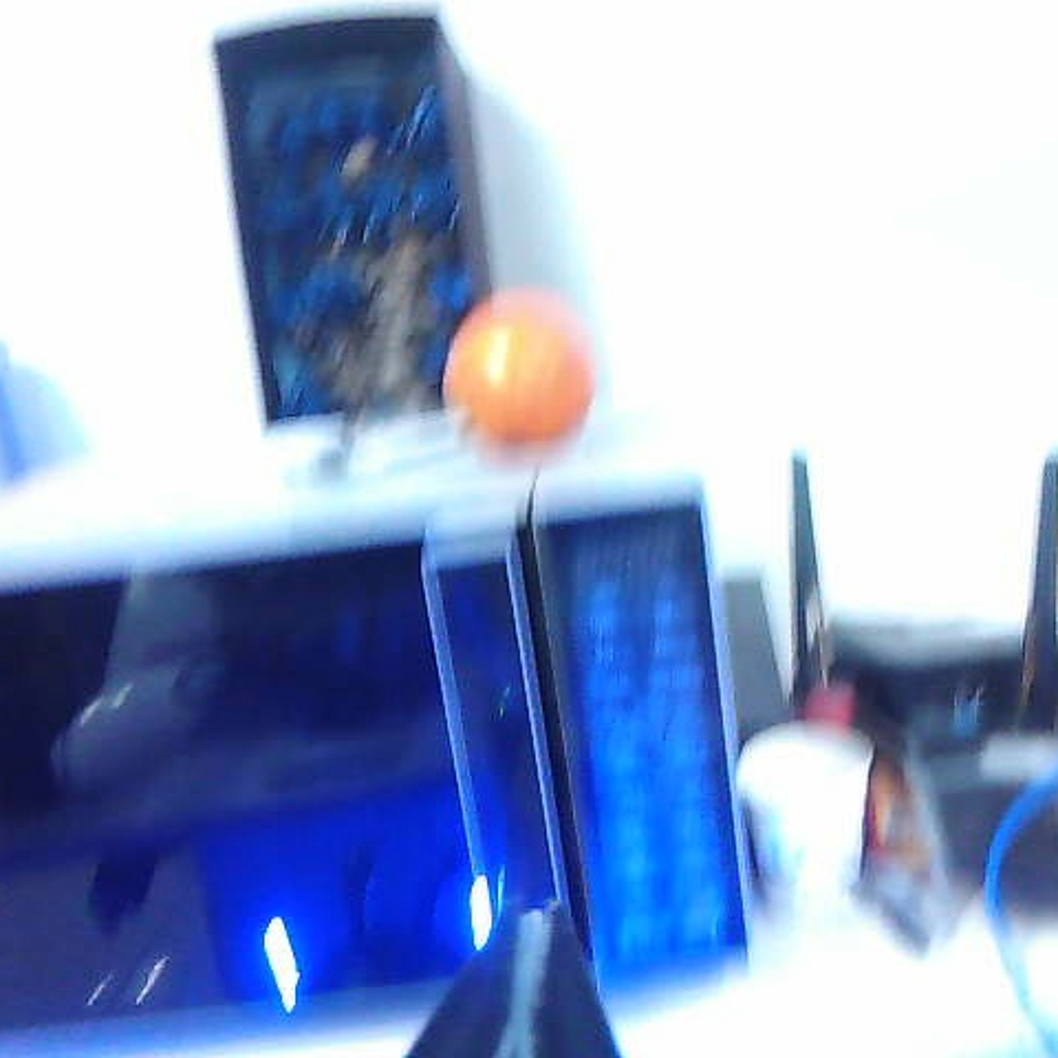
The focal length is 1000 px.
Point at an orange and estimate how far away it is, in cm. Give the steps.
Location: (519, 366)
Endpoints: (446, 372), (594, 372)
Size in the image = 594 − 446 = 148 px
Physical size ≈ 7.4 cm
Depth = focal length × physical size / size in the image = 1000 × 7.4 / 148 = 50.0 cm
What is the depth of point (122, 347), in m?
1.04
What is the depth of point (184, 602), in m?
0.45
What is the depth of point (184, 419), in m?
1.06
